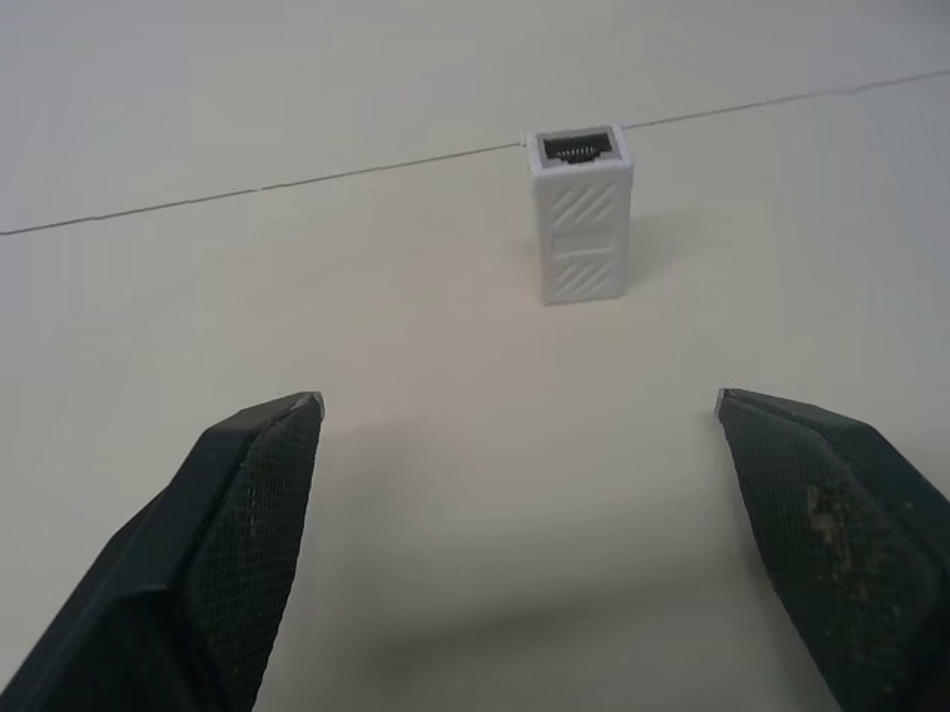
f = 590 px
1. the upright white coupler how wide
Round it.
approx. 2 cm
2. What's the camera depth reading for the upright white coupler? Round it.
approx. 11 cm
3. Compute the real length of the upright white coupler. Round it.
approx. 3 cm
